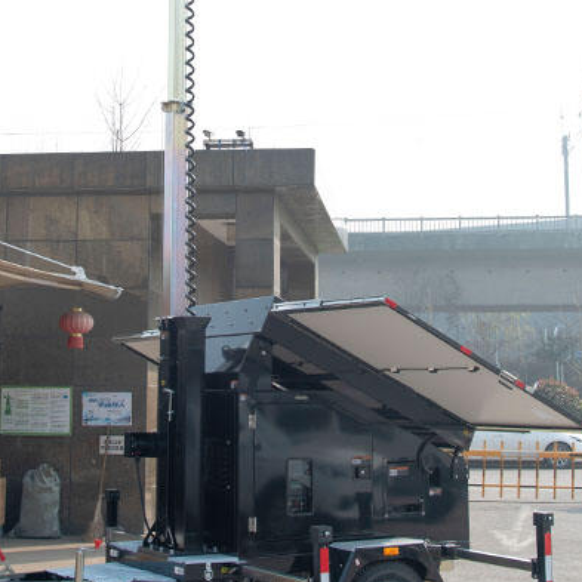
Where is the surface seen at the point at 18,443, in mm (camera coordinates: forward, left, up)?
(14066, 3994, -2238)

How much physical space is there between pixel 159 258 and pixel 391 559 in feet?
27.9

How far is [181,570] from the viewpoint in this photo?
22.0 ft

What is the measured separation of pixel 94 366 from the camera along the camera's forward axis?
14159mm

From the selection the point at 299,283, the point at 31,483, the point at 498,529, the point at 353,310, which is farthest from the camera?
the point at 299,283

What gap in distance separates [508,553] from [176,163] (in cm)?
810

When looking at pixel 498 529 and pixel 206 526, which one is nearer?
pixel 206 526

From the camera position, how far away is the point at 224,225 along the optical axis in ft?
54.9

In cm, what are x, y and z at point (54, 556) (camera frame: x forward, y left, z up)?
(1223, 301, -338)

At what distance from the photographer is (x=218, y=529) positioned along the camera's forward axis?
23.9 feet

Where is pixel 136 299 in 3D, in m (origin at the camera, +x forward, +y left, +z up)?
(14.28, 2.27, -0.13)

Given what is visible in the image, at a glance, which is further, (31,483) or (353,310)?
(31,483)

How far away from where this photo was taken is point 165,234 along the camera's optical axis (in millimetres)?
8125

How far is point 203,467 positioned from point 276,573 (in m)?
0.97

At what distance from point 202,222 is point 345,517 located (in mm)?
9284

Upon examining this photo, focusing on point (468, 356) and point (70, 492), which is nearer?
point (468, 356)

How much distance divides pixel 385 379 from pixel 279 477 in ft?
4.12

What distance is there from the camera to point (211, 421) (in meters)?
7.50

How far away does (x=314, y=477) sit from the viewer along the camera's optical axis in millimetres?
7427

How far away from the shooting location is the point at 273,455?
7.24m

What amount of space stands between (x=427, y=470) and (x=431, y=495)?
21cm

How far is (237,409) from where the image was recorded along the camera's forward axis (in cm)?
714

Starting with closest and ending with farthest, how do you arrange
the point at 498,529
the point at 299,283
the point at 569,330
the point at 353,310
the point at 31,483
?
the point at 353,310 → the point at 31,483 → the point at 498,529 → the point at 299,283 → the point at 569,330
